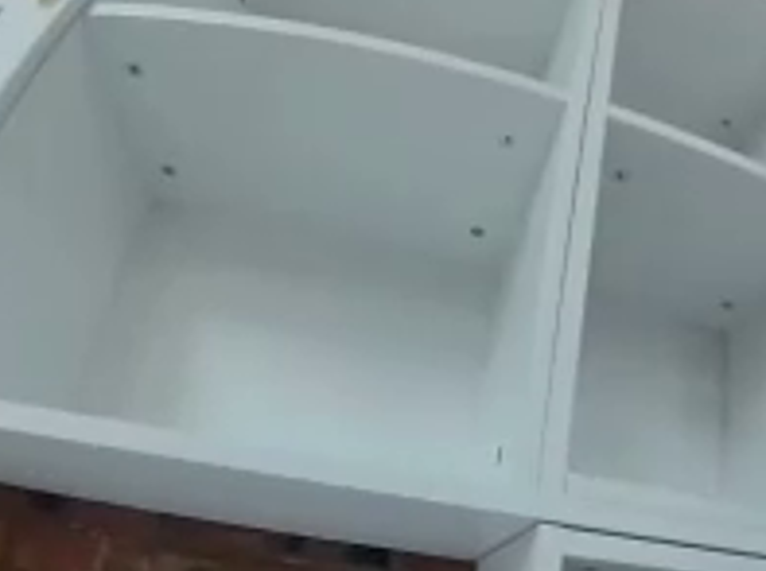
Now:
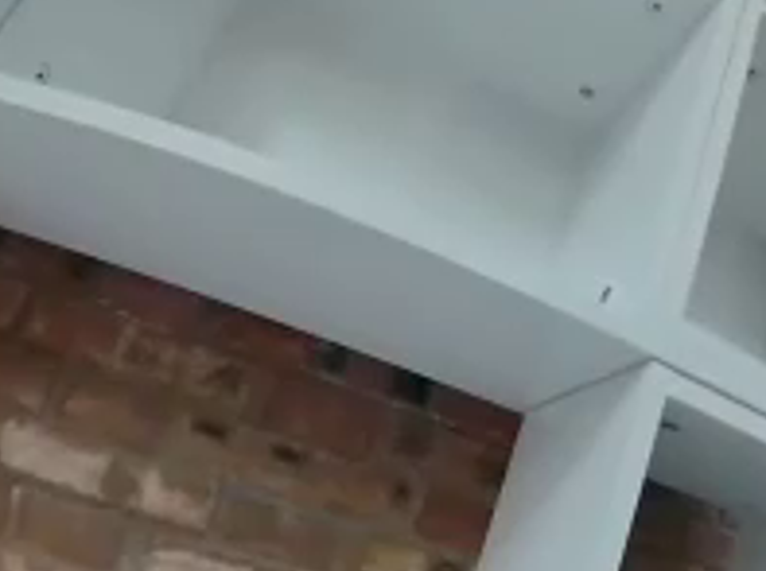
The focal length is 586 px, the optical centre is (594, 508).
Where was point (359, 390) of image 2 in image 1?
[323, 566]
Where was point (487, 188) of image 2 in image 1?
[403, 348]
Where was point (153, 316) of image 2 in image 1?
[120, 533]
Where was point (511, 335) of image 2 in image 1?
[413, 518]
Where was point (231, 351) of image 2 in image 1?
[196, 553]
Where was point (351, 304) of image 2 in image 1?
[273, 510]
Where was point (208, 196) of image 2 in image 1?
[102, 457]
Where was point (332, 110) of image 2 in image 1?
[243, 308]
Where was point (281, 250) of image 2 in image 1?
[187, 484]
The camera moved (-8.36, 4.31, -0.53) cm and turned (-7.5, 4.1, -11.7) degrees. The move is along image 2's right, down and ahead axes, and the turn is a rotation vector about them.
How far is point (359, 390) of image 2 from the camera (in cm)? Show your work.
In image 1: (323, 566)
Lens distortion: too large to triangulate
Depth ≈ 54.5 cm
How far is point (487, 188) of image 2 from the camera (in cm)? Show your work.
In image 1: (403, 348)
Lens distortion: too large to triangulate
Depth ≈ 53.4 cm
